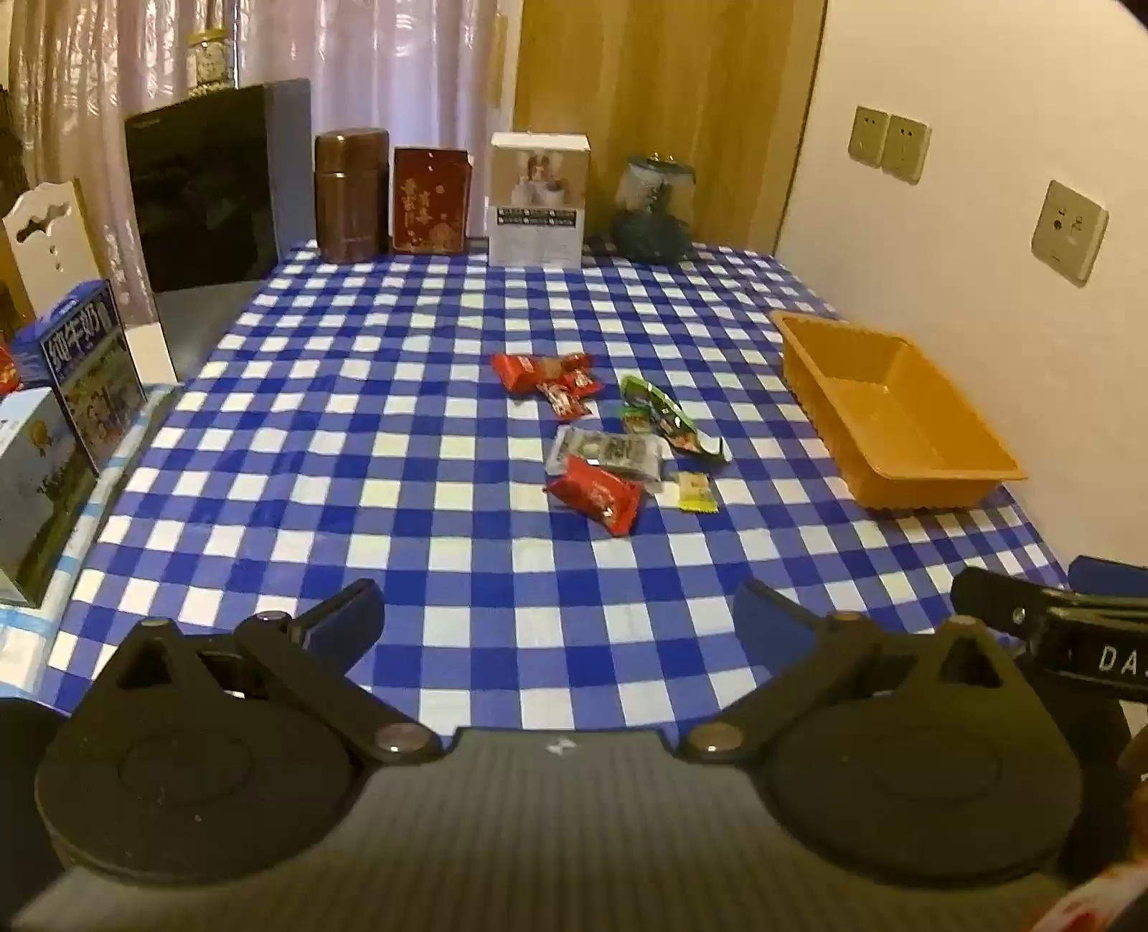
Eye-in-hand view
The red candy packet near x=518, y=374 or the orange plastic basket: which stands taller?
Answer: The orange plastic basket
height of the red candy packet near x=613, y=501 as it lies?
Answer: 0.025m
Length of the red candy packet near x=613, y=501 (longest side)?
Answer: 0.058m
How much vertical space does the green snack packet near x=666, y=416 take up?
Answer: 0.031m
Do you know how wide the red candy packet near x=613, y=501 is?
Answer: 0.034m
